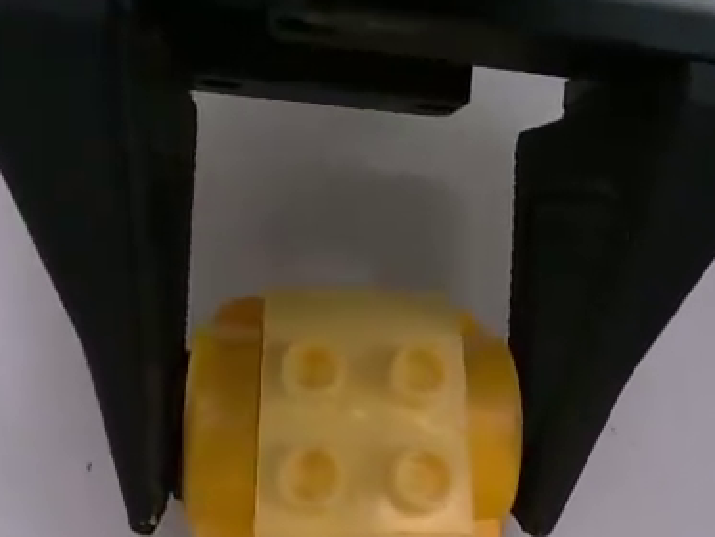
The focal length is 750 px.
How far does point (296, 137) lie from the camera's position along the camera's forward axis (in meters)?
0.182

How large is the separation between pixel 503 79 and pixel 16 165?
5.44 inches

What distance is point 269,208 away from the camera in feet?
0.561

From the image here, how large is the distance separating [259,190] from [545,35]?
9.4cm

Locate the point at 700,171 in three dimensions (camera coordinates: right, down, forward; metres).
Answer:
(0.043, -0.012, 0.092)

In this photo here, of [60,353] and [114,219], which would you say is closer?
[114,219]

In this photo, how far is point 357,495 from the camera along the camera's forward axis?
0.100 m

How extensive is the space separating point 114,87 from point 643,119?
6.5 centimetres

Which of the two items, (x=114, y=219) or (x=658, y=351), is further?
(x=658, y=351)

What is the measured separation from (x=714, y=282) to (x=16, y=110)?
0.154 m

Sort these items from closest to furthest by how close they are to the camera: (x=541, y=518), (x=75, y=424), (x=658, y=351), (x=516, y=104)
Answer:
(x=541, y=518), (x=75, y=424), (x=658, y=351), (x=516, y=104)

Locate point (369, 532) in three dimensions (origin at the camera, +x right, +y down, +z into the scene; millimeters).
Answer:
(2, 35, 97)

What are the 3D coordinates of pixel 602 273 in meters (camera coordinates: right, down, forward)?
(0.034, 0.001, 0.102)

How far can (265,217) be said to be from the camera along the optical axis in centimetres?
17.0

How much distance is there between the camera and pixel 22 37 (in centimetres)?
8.6

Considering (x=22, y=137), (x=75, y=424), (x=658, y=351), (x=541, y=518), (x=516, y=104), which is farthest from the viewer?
(x=516, y=104)

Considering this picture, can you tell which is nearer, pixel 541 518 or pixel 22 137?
pixel 22 137

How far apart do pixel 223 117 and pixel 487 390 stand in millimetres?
101

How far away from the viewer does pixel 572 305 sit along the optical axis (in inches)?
4.32

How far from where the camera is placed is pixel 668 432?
0.511ft

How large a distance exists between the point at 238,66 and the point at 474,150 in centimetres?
8.2

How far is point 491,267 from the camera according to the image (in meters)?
0.171

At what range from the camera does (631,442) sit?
0.154 meters
